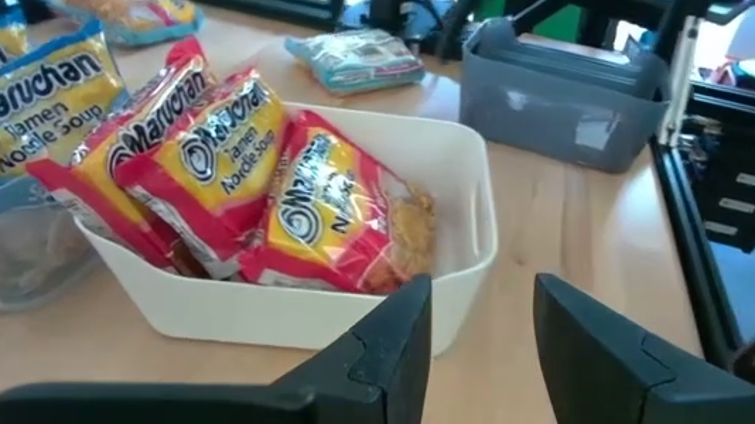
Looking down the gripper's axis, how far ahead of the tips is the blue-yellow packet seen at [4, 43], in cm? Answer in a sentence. In the pointing direction, the distance still to close between the jaws and the blue-yellow packet seen at [4, 43] is 18.2 centimeters.
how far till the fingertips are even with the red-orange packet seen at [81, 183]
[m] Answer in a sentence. Along where the gripper points, the separation between its tips and the red-orange packet seen at [81, 183] is 0.079 meters.
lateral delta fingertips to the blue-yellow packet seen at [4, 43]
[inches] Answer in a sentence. Lining my fingers up with the blue-yellow packet seen at [4, 43] takes a sideways move of 10.3 inches to the left.
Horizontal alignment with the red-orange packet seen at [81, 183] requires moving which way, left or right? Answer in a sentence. For alignment with the red-orange packet seen at [81, 183], the direction of travel is left.
